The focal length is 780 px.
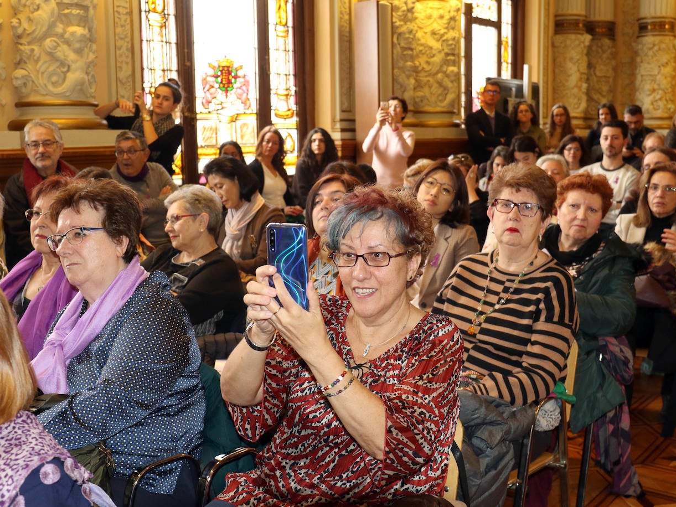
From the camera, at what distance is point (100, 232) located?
232 cm

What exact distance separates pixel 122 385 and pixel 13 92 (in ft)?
13.2

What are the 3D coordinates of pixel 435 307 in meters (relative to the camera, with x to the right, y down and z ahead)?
(0.38, 0.21, 2.99)

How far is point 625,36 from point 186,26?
8.69 meters

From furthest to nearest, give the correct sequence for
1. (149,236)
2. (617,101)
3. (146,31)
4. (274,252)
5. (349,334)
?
(617,101)
(146,31)
(149,236)
(349,334)
(274,252)

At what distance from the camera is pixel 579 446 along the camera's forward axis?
12.9 feet

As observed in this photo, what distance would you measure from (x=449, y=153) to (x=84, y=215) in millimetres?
7140

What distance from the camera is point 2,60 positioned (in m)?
5.31

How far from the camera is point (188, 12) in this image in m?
7.09

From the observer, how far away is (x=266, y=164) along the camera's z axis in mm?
6493

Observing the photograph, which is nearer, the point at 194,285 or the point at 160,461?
the point at 160,461

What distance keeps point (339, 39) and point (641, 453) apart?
562 cm

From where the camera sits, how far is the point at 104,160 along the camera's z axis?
556 cm

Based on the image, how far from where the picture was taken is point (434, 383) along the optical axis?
5.70ft

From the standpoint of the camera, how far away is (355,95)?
27.5ft

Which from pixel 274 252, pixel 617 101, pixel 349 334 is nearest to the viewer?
pixel 274 252

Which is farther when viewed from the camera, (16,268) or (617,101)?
(617,101)

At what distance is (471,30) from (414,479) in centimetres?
818

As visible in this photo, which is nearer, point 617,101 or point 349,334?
point 349,334

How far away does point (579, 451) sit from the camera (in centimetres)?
387

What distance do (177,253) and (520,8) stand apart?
30.8 feet

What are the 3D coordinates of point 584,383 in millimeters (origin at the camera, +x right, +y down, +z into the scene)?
(950, 501, 2990)

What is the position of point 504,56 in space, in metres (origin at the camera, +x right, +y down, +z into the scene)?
(2.48, -2.93, 11.53)
